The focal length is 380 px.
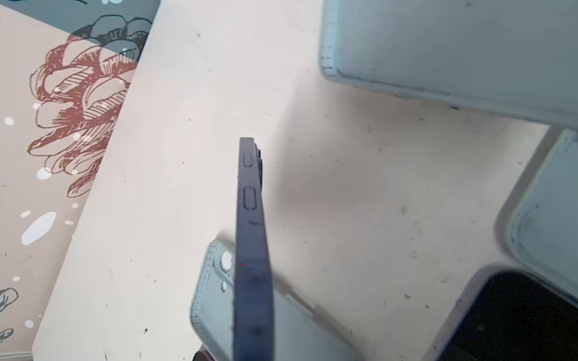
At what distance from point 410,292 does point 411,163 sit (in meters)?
0.063

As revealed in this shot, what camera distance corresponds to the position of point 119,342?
40.5 centimetres

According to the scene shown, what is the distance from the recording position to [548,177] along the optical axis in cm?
17.1

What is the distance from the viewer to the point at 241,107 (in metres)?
0.320

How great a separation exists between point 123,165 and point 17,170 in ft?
0.523

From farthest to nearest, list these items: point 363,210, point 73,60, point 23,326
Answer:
point 23,326 → point 73,60 → point 363,210

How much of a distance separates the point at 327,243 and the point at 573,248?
117 millimetres

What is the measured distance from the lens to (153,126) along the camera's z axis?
1.393ft

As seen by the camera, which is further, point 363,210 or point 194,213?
point 194,213

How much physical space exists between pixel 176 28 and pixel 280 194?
26.0 centimetres

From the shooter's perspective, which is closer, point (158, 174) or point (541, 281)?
point (541, 281)

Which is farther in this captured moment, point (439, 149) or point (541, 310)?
point (439, 149)

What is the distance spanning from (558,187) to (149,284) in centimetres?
34.4

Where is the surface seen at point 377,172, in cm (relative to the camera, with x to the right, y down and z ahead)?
(4.9, -0.5, 22.4)

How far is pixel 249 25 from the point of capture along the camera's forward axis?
12.97 inches

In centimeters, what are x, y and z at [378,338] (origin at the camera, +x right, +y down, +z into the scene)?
(4.6, 7.9, 21.0)

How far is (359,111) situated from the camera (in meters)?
0.239

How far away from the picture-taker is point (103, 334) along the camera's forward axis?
0.433 metres

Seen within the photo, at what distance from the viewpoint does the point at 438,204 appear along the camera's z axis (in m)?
0.199

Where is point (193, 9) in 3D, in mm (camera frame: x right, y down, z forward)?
(-106, -175, 401)

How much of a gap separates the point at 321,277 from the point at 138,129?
0.321m

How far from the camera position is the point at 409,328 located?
20.0 centimetres

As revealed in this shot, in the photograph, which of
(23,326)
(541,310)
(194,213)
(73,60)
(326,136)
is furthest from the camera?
(23,326)
